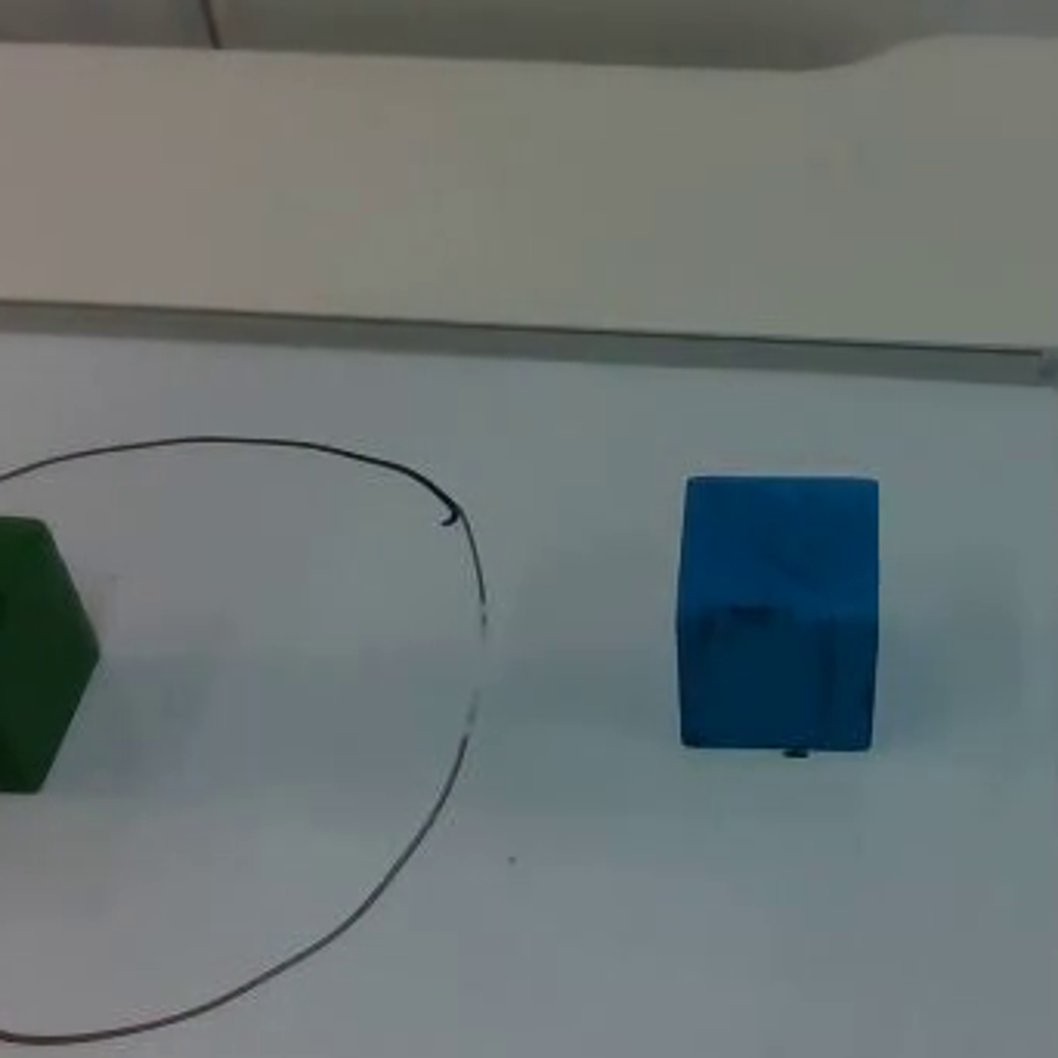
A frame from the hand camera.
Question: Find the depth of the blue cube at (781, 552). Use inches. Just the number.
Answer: 18.0

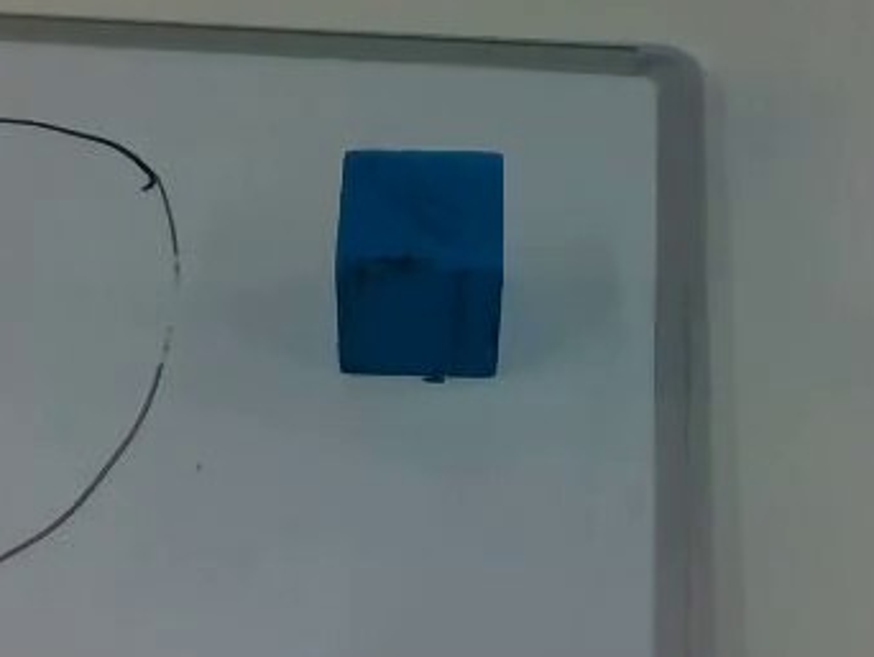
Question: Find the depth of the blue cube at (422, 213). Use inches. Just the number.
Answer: 18.0

